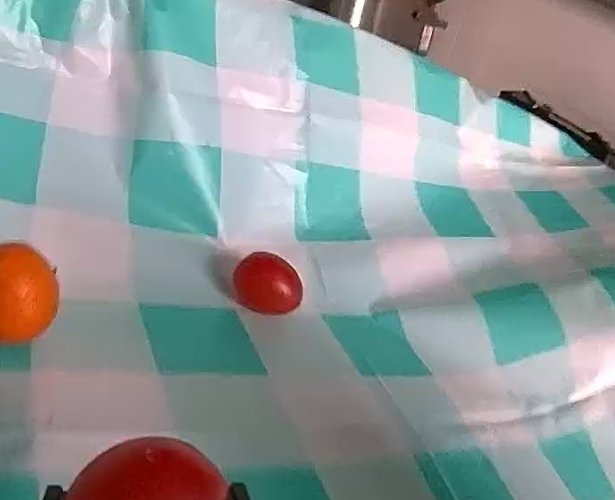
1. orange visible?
Yes.
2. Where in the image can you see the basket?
Basket not visible.
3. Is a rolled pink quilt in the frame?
No.
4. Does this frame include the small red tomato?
Yes.
